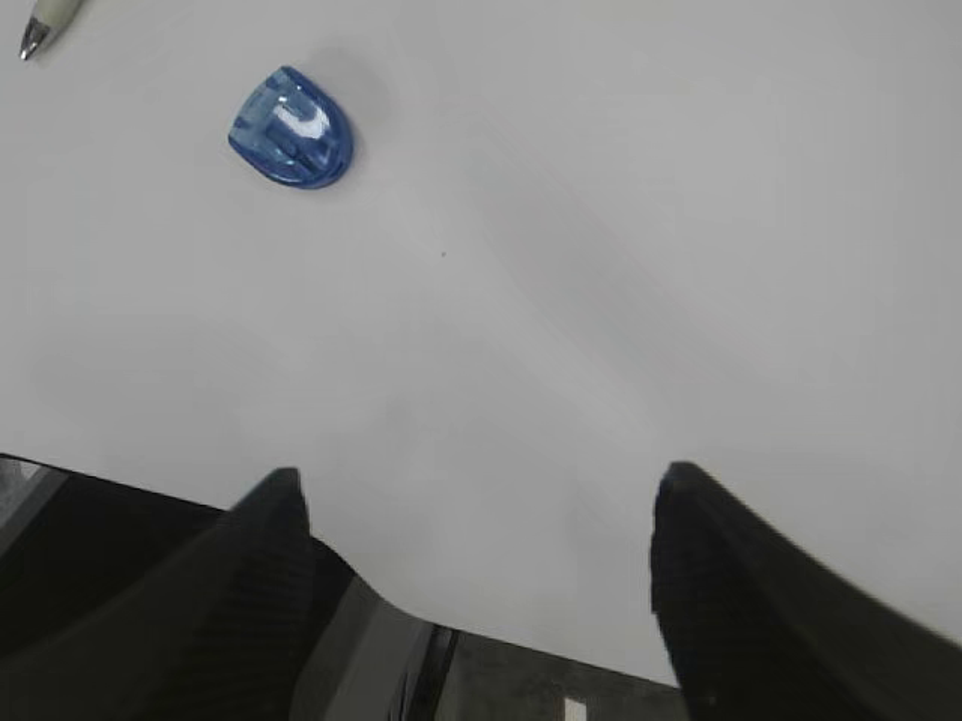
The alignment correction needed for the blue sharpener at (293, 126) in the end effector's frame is 61 mm to the left and 31 mm up.
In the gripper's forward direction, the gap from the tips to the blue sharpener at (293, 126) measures 171 mm.
